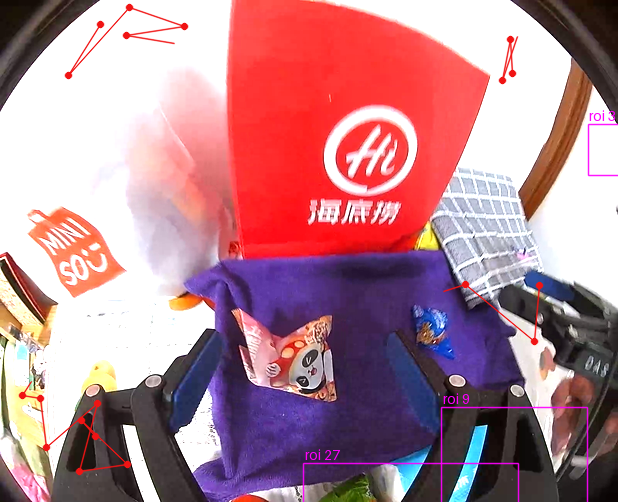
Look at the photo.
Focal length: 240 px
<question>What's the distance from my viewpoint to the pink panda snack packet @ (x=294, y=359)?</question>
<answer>Around 163 millimeters</answer>
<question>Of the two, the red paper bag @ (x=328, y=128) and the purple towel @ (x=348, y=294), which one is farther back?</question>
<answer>The purple towel</answer>
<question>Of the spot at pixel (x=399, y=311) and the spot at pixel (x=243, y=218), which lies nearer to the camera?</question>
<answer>The spot at pixel (x=243, y=218)</answer>
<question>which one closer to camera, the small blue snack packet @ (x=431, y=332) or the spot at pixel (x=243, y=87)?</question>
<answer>The spot at pixel (x=243, y=87)</answer>
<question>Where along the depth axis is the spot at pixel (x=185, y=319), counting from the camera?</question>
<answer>Around 224 millimeters</answer>
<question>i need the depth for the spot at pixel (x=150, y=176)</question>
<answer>Around 132 millimeters</answer>
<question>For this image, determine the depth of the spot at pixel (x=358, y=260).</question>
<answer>Around 261 millimeters</answer>
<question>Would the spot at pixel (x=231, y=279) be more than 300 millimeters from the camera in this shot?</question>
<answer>No</answer>
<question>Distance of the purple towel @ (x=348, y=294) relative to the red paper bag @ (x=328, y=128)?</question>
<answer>Around 175 millimeters</answer>
